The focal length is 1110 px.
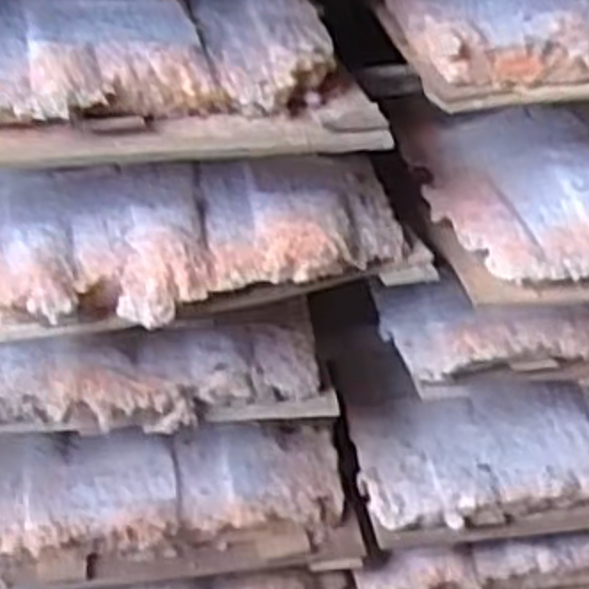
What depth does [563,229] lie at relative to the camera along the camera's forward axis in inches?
19.43

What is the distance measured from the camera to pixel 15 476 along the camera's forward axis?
598 millimetres

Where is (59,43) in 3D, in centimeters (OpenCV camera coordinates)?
(-8.9, -9.4, 42.9)

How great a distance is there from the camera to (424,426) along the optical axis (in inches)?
24.85

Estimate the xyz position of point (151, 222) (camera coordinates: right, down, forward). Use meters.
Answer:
(-0.060, -0.030, 0.470)

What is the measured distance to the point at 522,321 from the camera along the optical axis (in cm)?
54.7

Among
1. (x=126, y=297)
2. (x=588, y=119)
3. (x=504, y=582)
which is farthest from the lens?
(x=504, y=582)

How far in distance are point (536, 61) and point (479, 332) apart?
14.7 centimetres

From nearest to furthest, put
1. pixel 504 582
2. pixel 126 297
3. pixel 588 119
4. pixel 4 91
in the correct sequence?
pixel 4 91 < pixel 126 297 < pixel 588 119 < pixel 504 582

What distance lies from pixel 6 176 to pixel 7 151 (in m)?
0.077

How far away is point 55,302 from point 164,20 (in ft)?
0.399

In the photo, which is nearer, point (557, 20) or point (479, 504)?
point (557, 20)

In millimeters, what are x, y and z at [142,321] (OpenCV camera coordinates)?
(-62, 11, 457)

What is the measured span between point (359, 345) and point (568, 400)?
0.128 metres

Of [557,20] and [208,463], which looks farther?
[208,463]

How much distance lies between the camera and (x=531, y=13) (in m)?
0.455

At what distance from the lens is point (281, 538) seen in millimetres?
595

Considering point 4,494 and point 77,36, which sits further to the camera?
point 4,494

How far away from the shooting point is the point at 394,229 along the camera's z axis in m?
0.502

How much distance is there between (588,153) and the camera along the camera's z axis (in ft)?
1.737

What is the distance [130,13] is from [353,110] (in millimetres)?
99

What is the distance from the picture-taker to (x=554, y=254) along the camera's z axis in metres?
0.486

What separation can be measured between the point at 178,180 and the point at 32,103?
100mm
